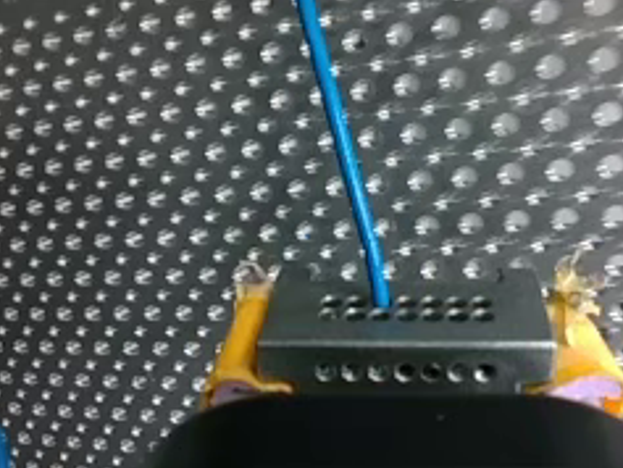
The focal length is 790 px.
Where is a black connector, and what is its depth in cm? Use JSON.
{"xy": [400, 351], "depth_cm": 11.0}
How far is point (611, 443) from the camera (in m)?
0.085
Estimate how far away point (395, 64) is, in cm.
32.8
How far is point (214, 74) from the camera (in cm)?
36.4
